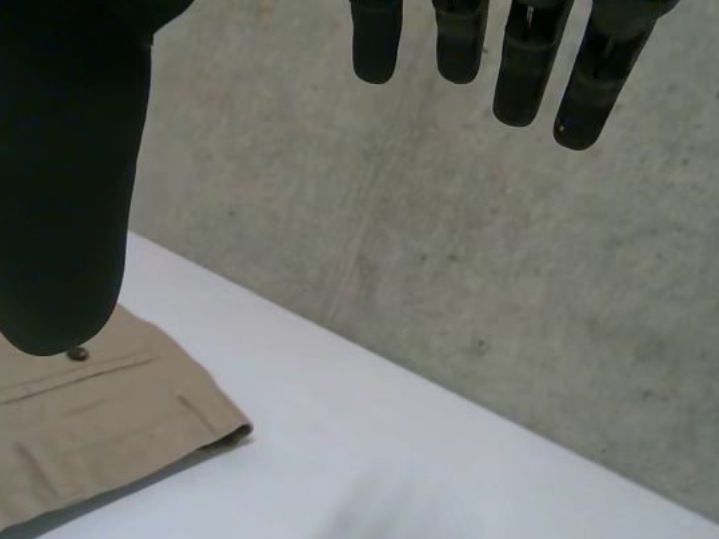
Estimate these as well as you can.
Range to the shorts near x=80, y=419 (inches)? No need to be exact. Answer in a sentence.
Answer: Measured from the camera, the shorts near x=80, y=419 is 15 inches away.
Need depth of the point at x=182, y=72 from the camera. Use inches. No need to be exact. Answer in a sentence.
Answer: Looking through the camera, the point at x=182, y=72 is about 33 inches away.
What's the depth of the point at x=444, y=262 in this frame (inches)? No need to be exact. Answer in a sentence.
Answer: The point at x=444, y=262 appears at a camera distance of 28 inches.
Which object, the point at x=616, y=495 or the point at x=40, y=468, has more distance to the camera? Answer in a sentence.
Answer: Comparing the point at x=616, y=495 with the point at x=40, y=468, the object at greater depth is the point at x=616, y=495.
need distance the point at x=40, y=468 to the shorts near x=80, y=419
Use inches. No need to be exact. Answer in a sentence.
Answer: The segment joining the point at x=40, y=468 and the shorts near x=80, y=419 has a length of 2 inches.
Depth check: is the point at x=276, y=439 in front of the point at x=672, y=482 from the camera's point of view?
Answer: yes
